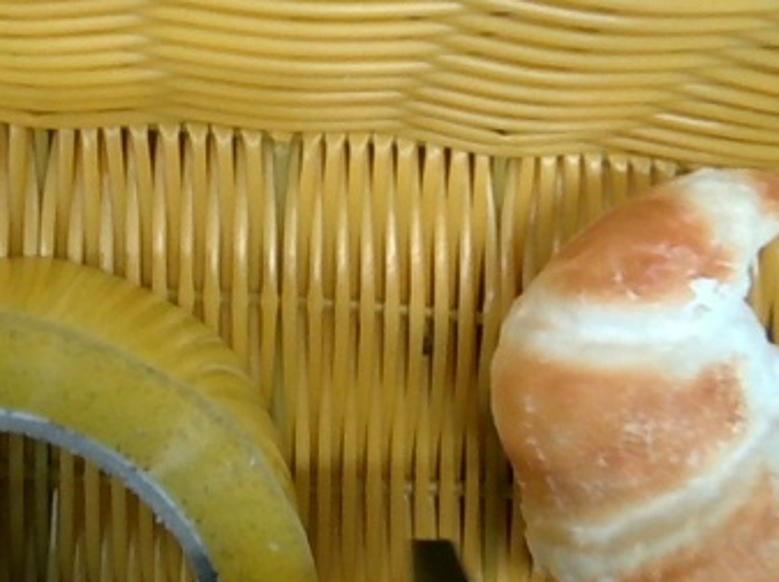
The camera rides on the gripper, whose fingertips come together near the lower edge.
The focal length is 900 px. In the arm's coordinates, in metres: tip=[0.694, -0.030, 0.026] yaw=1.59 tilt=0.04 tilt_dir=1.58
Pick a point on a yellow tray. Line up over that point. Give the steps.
Yellow tray: at (209, 33)
Where the gripper would land: (200, 569)
Error right in the image: about 0.004 m
Error up in the image: about 0.095 m
Image right, in the arm's axes = (cos(yaw), sin(yaw)) = (cos(1.59), sin(1.59)) = (-0.019, 1.000)
Image up, in the arm's axes = (-sin(yaw), cos(yaw)) = (-1.000, -0.019)
Move = error right * image right + error up * image up = 0.004 * (-0.019, 1.000) + 0.095 * (-1.000, -0.019) = (-0.095, 0.002) m
New position = tip + move = (0.694, -0.030) + (-0.095, 0.002) = (0.599, -0.028) m
Length of the move = sqrt((-0.095)^2 + 0.002^2) = 0.095 m
Lined up before moving (within 0.02 m)? 0.095 >= 0.02, so no
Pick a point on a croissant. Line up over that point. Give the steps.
Croissant: at (717, 426)
Where the gripper would land: (200, 569)
Error right in the image: about 0.085 m
Error up in the image: about 0.031 m
Image right, in the arm's axes = (cos(yaw), sin(yaw)) = (cos(1.59), sin(1.59)) = (-0.019, 1.000)
Image up, in the arm's axes = (-sin(yaw), cos(yaw)) = (-1.000, -0.019)
Move = error right * image right + error up * image up = 0.085 * (-0.019, 1.000) + 0.031 * (-1.000, -0.019) = (-0.033, 0.084) m
New position = tip + move = (0.694, -0.030) + (-0.033, 0.084) = (0.661, 0.054) m
Length of the move = sqrt((-0.033)^2 + 0.084^2) = 0.090 m
Lined up before moving (within 0.02 m)? 0.090 >= 0.02, so no
